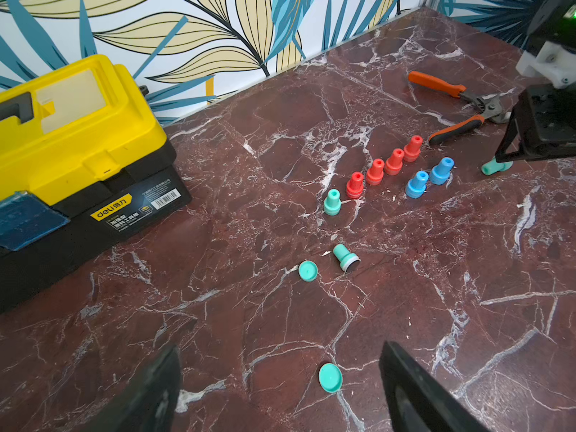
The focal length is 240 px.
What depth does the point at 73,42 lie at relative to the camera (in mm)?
381

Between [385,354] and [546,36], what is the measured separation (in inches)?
11.57

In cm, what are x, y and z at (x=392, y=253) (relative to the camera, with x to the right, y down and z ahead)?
(14.9, 5.1, 35.3)

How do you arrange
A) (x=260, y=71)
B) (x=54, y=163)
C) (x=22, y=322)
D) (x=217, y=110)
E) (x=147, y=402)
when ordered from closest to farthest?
(x=147, y=402) < (x=54, y=163) < (x=22, y=322) < (x=217, y=110) < (x=260, y=71)

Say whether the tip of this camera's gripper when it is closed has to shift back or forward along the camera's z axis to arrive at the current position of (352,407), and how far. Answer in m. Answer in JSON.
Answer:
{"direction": "forward", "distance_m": 0.177}

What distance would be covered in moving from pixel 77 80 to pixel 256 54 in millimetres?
378

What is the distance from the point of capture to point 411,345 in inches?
11.72

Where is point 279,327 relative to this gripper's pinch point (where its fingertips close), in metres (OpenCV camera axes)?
(-0.009, 0.085, 0.219)

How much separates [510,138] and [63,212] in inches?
22.57

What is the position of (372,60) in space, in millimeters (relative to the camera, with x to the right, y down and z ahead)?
(200, -346, 581)

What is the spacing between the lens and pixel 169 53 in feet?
1.517

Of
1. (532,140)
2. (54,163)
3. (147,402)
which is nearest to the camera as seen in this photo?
(147,402)

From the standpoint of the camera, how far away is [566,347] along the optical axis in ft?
0.949

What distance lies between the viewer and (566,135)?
25.9 cm

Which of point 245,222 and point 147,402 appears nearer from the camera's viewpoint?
point 147,402

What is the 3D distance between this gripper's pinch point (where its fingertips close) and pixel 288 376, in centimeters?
23.2

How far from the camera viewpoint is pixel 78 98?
0.279m

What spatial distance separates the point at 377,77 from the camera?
21.63 inches

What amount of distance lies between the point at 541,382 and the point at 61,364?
1.884 feet

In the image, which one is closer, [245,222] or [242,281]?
[242,281]

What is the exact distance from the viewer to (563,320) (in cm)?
30.2

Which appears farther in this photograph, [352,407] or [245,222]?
[245,222]

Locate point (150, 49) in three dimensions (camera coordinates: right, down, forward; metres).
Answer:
(-0.257, -0.291, 0.442)

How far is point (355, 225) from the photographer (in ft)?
1.236

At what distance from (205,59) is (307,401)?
589mm

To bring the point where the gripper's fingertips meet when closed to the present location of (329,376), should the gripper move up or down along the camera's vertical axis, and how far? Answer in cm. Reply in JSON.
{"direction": "down", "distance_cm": 12.5}

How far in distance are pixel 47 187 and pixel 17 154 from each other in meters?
0.038
